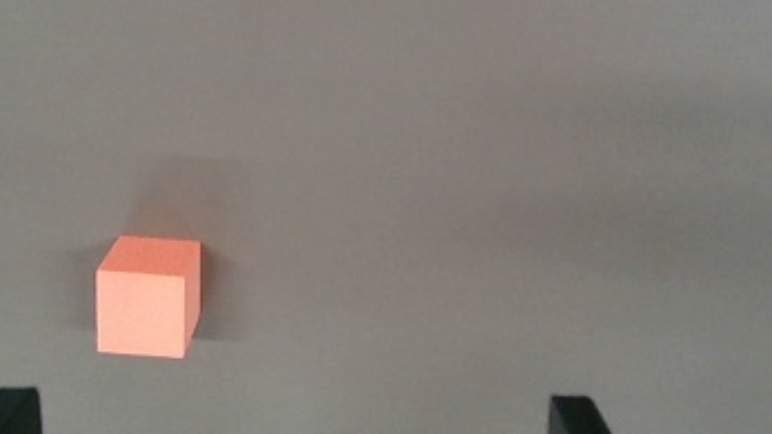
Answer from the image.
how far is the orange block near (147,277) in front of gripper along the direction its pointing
0.412 m

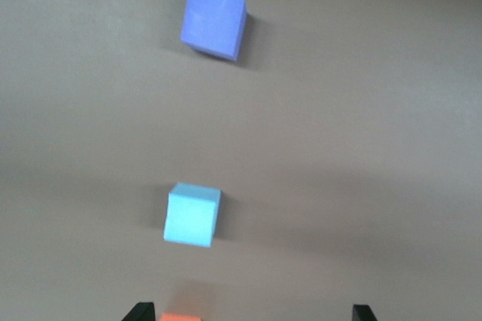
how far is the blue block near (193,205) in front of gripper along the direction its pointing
0.261 m

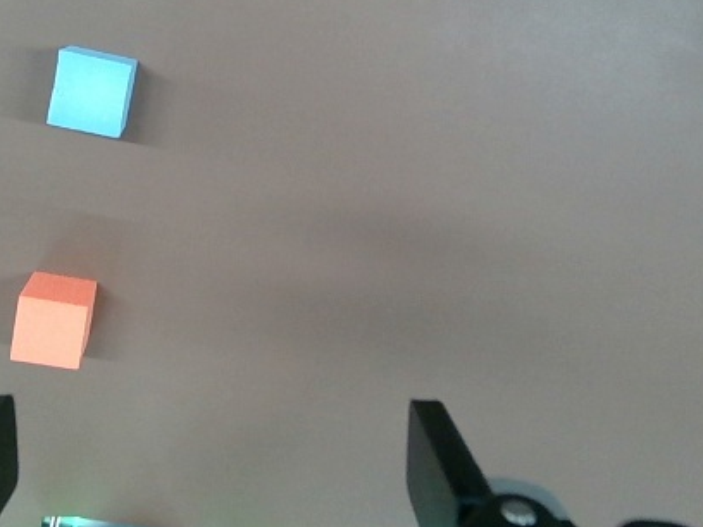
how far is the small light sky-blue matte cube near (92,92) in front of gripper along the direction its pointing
0.389 m

